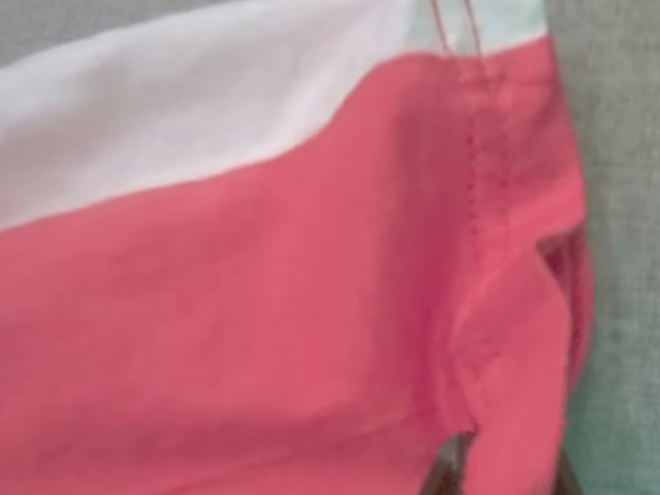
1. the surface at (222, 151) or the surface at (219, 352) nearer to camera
the surface at (219, 352)
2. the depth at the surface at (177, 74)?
14.8 cm
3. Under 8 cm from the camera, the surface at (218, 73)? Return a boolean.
false
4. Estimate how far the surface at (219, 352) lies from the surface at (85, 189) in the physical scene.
4.8 cm
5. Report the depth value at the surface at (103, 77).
15.1 cm
